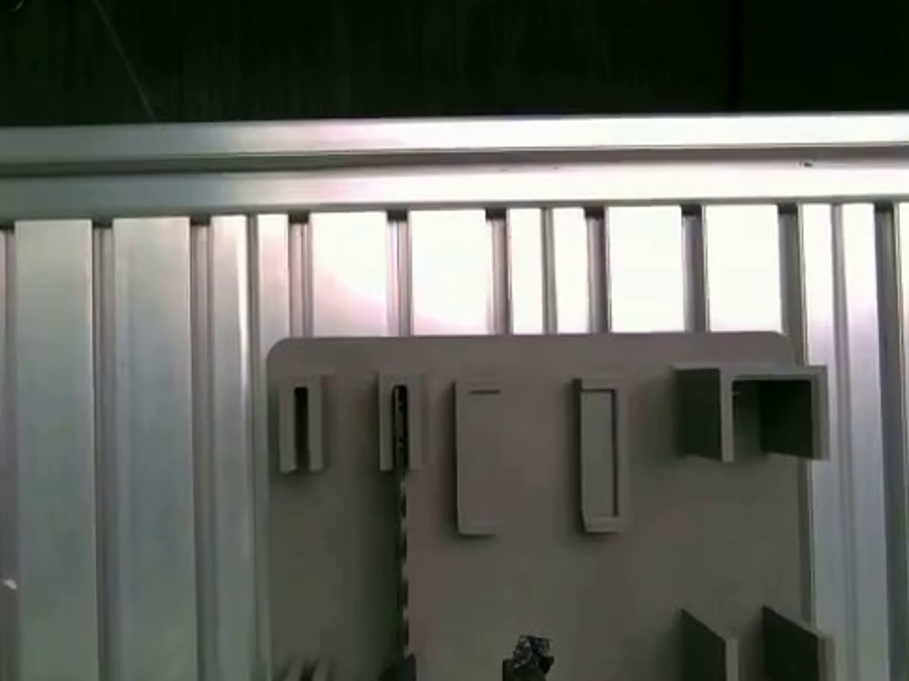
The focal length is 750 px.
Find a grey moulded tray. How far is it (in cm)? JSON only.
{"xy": [601, 486], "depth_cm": 28.3}
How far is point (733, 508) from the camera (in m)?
0.293
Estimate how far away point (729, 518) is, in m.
0.293
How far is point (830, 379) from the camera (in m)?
0.302
